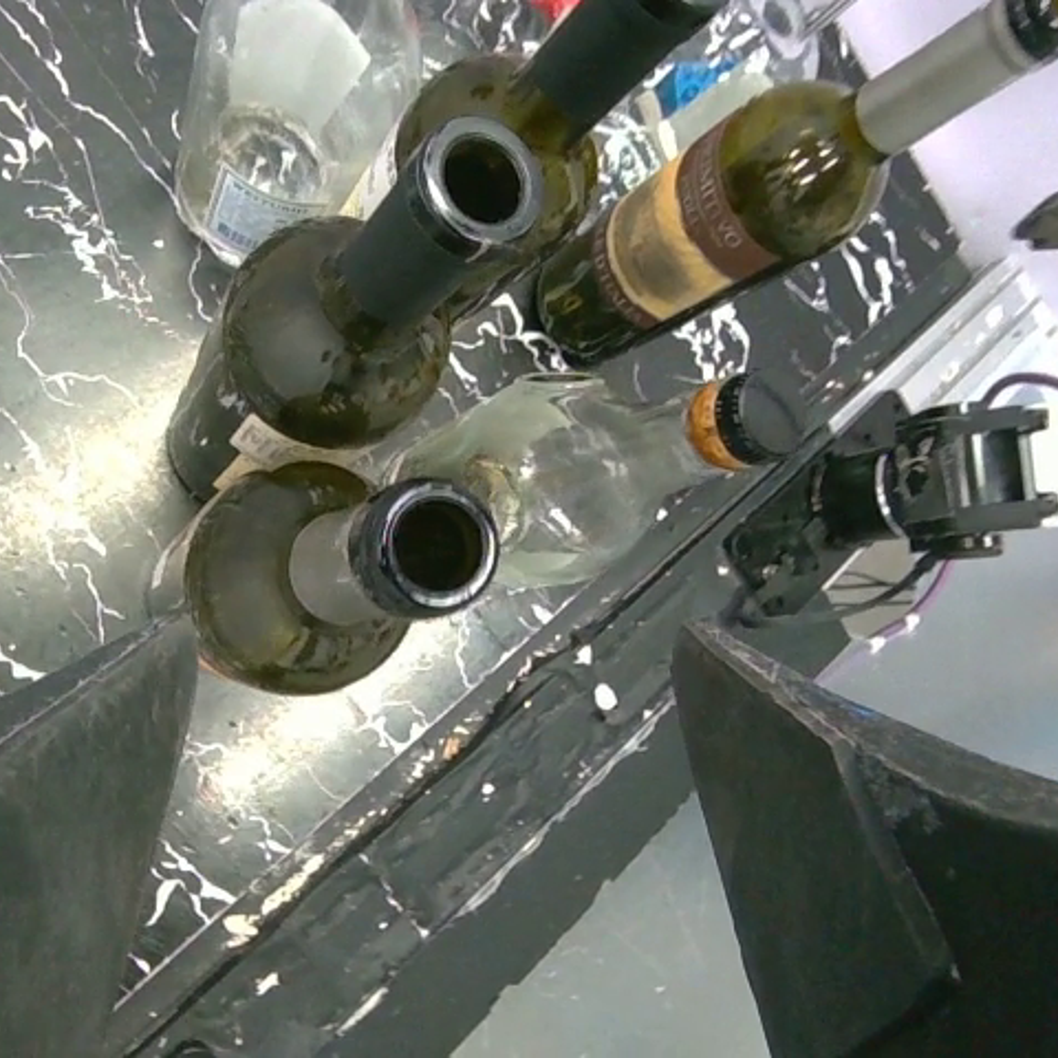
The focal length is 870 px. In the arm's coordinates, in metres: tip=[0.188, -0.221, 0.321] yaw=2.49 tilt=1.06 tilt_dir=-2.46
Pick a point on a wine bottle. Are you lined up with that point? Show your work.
Wine bottle: at (300, 574)
Where the gripper would land if lowered straight down: (287, 646)
Error right in the picture ~ -0.004 m
Error up in the picture ~ 0.018 m
Picture right, in the arm's axes = (cos(yaw), sin(yaw)) = (cos(2.49), sin(2.49)) = (-0.795, 0.606)
Picture up, in the arm's axes = (-sin(yaw), cos(yaw)) = (-0.606, -0.795)
Move = error right * picture right + error up * picture up = -0.004 * (-0.795, 0.606) + 0.018 * (-0.606, -0.795) = (-0.008, -0.017) m
Target = tip + move = (0.188, -0.221) + (-0.008, -0.017) = (0.180, -0.238) m
Length of the move = sqrt((-0.008)**2 + (-0.017)**2) = 0.019 m
Lined up (within 0.02 m)? 0.019 < 0.02, so yes
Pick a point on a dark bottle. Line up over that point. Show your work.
Dark bottle: at (552, 98)
Where the gripper would land if lowered straight down: (287, 646)
Error right in the picture ~ 0.064 m
Error up in the picture ~ 0.162 m
Picture right, in the arm's axes = (cos(yaw), sin(yaw)) = (cos(2.49), sin(2.49)) = (-0.795, 0.606)
Picture up, in the arm's axes = (-sin(yaw), cos(yaw)) = (-0.606, -0.795)
Move = error right * picture right + error up * picture up = 0.064 * (-0.795, 0.606) + 0.162 * (-0.606, -0.795) = (-0.149, -0.090) m
Target = tip + move = (0.188, -0.221) + (-0.149, -0.090) = (0.039, -0.311) m
Length of the move = sqrt((-0.149)**2 + (-0.090)**2) = 0.174 m
Lined up before moving (within 0.02 m)? 0.174 >= 0.02, so no
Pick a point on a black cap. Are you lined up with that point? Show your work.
Black cap: at (761, 413)
Where the gripper would land if lowered straight down: (287, 646)
Error right in the picture ~ 0.124 m
Error up in the picture ~ 0.068 m
Picture right, in the arm's axes = (cos(yaw), sin(yaw)) = (cos(2.49), sin(2.49)) = (-0.795, 0.606)
Picture up, in the arm's axes = (-sin(yaw), cos(yaw)) = (-0.606, -0.795)
Move = error right * picture right + error up * picture up = 0.124 * (-0.795, 0.606) + 0.068 * (-0.606, -0.795) = (-0.140, 0.021) m
Target = tip + move = (0.188, -0.221) + (-0.140, 0.021) = (0.048, -0.200) m
Length of the move = sqrt((-0.140)**2 + 0.021**2) = 0.142 m
Lined up (within 0.02 m)? 0.142 >= 0.02, so no
